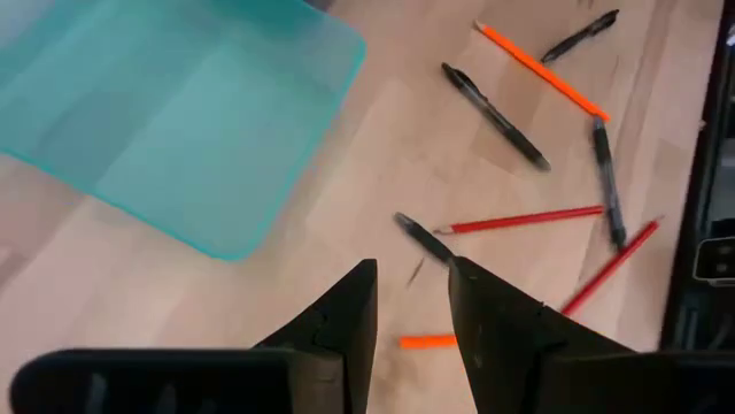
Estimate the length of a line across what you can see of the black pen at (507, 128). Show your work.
Physical size ≈ 14.3 cm
Edge pixels: (443, 63), (548, 169)
Apparent size = √((548 - 443)² + (169 - 63)²) = 149 px
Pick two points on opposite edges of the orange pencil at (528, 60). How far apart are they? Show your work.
Physical size ≈ 17.4 cm
Edge pixels: (475, 21), (608, 120)
Apparent size = √((608 - 475)² + (120 - 21)²) = 166 px
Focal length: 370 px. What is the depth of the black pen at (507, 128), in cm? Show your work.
Distance from the camera = focal length × physical size / apparent size = 370 × 14.3 / 149 = 35.5 cm
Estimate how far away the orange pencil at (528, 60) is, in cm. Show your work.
Distance from the camera = focal length × physical size / apparent size = 370 × 17.4 / 166 = 38.8 cm
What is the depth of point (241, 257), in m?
0.28
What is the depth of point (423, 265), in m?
0.30
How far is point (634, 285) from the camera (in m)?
0.34
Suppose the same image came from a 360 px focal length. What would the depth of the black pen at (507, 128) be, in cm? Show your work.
Distance from the camera = focal length × physical size / apparent size = 360 × 14.3 / 149 = 34.6 cm
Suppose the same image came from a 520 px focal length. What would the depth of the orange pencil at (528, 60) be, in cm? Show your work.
Distance from the camera = focal length × physical size / apparent size = 520 × 17.4 / 166 = 54.5 cm
